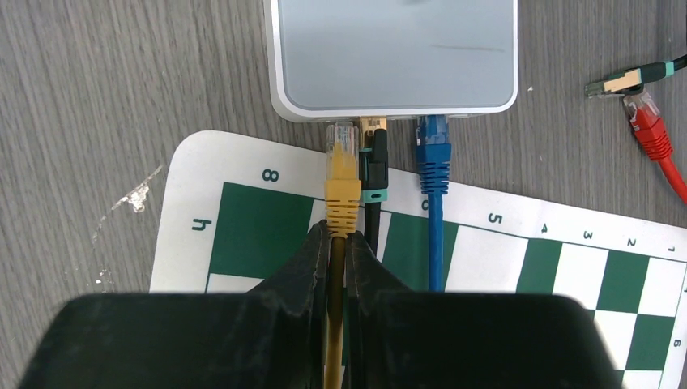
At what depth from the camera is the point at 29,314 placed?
124 mm

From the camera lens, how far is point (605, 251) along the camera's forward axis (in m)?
0.206

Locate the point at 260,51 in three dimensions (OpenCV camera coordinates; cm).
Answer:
(-3.4, -5.7, 13.8)

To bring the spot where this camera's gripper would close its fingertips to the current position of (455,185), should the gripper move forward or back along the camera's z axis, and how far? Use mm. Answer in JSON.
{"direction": "forward", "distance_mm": 21}

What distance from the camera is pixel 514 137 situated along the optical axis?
0.180 meters

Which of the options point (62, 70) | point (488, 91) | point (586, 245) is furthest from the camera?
point (586, 245)

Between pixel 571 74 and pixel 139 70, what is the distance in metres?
0.207

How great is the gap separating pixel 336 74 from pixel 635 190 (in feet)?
0.663

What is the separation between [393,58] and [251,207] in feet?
0.264

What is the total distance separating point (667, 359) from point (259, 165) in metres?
0.294

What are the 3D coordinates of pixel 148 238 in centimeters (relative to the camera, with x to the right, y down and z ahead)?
(-7.5, 1.6, 13.3)

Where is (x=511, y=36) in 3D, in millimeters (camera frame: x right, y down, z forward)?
(70, -67, 146)

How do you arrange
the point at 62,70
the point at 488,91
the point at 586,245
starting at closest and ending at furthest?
the point at 62,70
the point at 488,91
the point at 586,245

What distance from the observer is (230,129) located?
0.138 metres

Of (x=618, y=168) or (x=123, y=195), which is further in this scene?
(x=618, y=168)

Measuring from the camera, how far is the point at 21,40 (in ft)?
0.379

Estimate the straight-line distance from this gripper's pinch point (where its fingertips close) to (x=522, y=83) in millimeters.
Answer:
123

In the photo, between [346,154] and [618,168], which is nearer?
[346,154]

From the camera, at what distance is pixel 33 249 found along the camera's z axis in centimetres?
12.2

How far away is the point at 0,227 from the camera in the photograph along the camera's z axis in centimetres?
11.9

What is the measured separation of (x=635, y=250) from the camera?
0.214 meters

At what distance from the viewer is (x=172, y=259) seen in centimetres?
13.6

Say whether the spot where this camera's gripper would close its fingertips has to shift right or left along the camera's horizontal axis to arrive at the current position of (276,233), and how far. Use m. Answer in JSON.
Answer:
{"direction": "left", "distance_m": 0.026}

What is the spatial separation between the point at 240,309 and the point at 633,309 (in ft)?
0.896

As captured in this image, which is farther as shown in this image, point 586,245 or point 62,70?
point 586,245

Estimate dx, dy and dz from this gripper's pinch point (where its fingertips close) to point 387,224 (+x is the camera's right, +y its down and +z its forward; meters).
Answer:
(0.022, -0.003, 0.011)

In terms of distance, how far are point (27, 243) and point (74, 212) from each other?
0.018 meters
